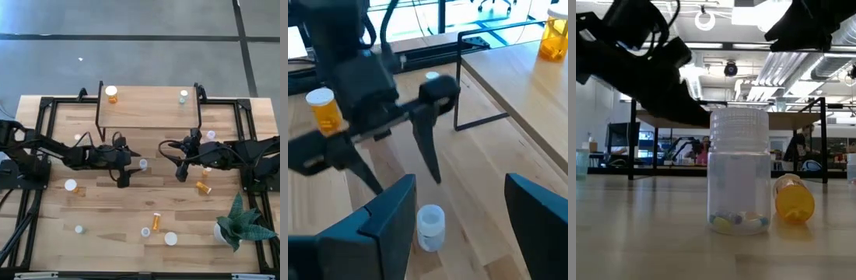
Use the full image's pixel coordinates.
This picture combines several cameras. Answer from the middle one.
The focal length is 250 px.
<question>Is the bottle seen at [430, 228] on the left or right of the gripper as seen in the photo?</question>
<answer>Left</answer>
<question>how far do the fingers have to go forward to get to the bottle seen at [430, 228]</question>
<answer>13.0 centimeters</answer>
